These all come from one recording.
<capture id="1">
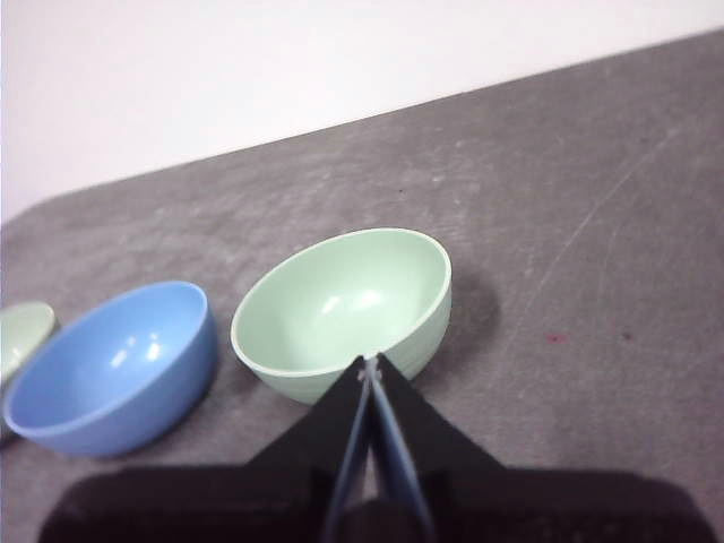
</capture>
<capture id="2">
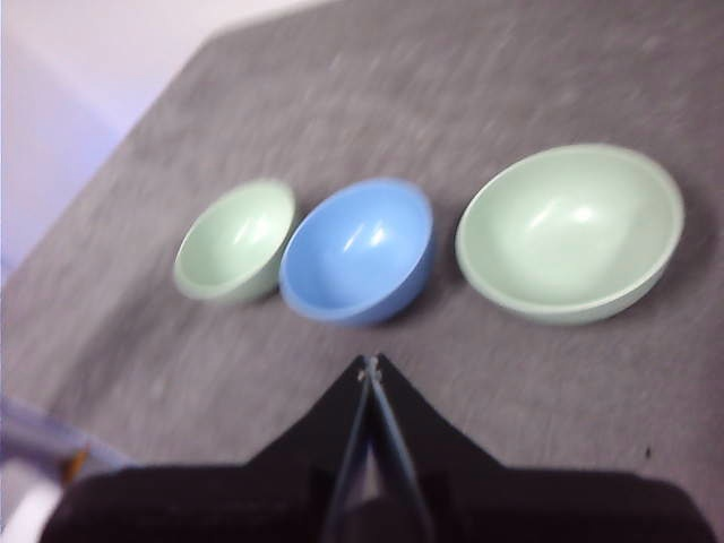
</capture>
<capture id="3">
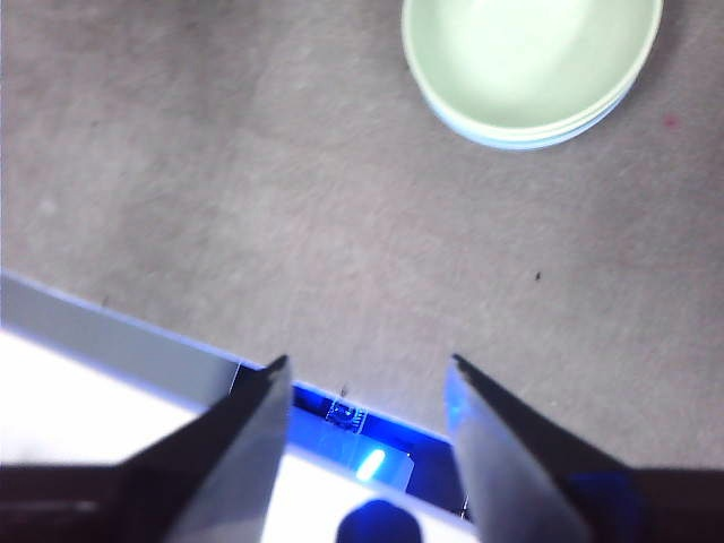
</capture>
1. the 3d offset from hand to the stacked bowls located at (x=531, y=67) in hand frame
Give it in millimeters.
right by 112, then up by 75, then forward by 267
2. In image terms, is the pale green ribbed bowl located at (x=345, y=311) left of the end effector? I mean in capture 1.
Yes
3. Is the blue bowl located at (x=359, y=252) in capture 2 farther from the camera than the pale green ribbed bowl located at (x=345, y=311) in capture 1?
Yes
